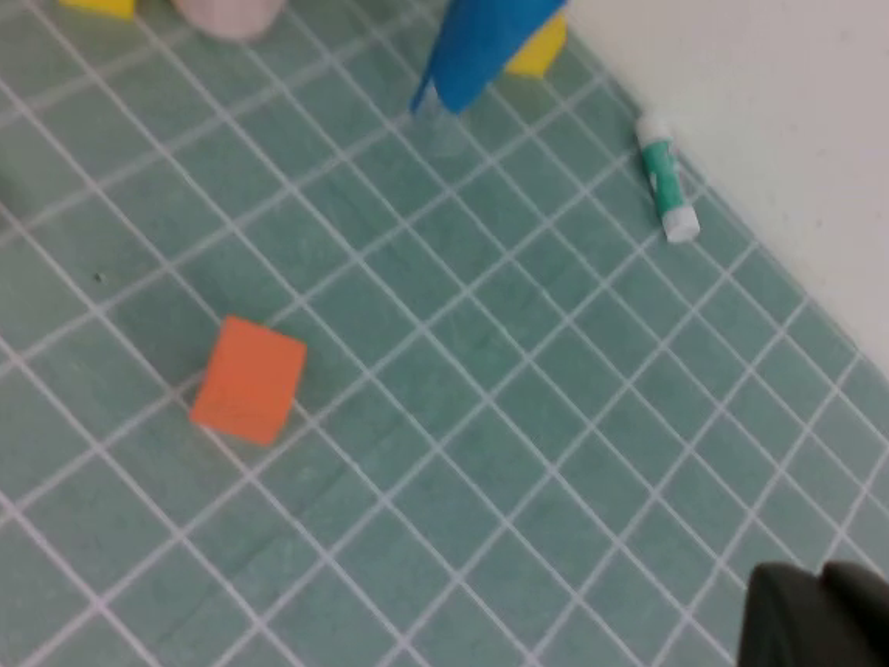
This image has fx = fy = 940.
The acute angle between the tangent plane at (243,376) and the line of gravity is 84 deg.
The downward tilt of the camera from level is 51 deg.
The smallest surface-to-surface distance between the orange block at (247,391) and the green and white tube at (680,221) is 0.286 meters.
